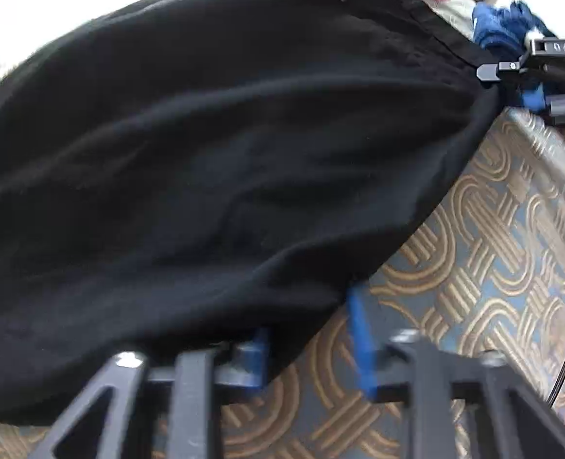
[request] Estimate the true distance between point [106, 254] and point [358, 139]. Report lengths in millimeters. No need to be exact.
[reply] 137 millimeters
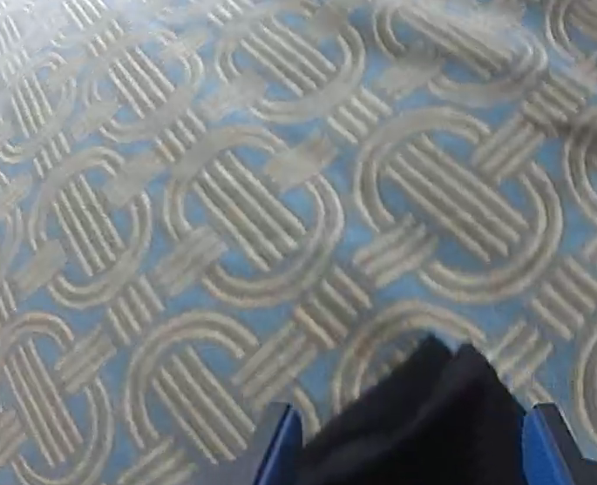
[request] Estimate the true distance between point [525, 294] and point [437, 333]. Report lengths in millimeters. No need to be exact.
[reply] 32 millimeters
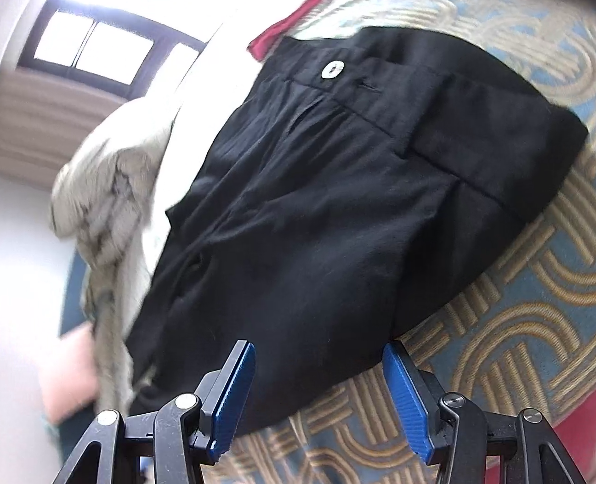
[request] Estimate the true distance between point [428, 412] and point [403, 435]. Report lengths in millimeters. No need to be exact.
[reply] 58 millimeters
